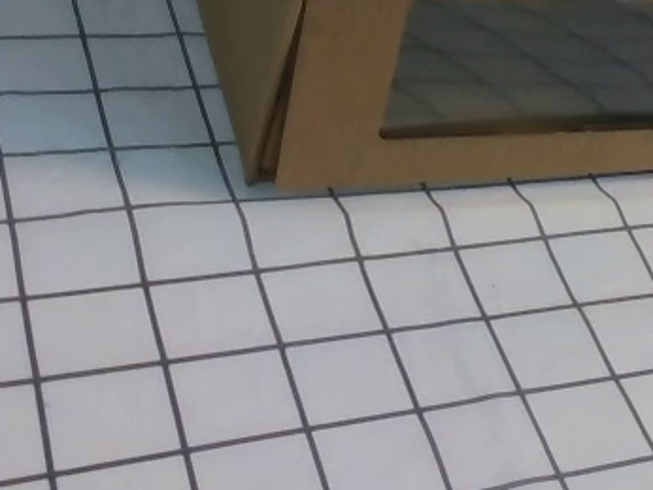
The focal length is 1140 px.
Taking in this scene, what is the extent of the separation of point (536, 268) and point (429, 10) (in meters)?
0.137

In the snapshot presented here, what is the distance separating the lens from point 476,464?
0.455 metres

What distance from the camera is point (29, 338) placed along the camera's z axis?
1.473 feet

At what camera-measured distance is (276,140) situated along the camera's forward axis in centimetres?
50.6

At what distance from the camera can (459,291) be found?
512mm

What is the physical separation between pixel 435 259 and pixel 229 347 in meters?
0.110

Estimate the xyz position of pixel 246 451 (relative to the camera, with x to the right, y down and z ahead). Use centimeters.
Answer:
(-3.0, 7.7, 43.7)

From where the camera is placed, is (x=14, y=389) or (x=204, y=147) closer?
(x=14, y=389)

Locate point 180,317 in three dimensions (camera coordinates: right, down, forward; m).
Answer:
(-0.059, 0.029, 0.470)

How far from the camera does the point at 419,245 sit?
0.524 m

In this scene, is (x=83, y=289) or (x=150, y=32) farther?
(x=150, y=32)

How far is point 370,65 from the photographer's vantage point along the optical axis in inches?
18.88

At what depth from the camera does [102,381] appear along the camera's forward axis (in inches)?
17.46

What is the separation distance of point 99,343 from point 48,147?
0.107 m

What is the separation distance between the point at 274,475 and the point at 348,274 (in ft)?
0.345

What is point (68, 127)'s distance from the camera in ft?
1.721

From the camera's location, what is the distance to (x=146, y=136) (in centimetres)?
53.2

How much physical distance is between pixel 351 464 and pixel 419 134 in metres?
0.161

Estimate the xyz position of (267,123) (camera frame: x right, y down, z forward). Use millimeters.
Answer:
(-26, -53, 497)

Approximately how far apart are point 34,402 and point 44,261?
0.067 meters
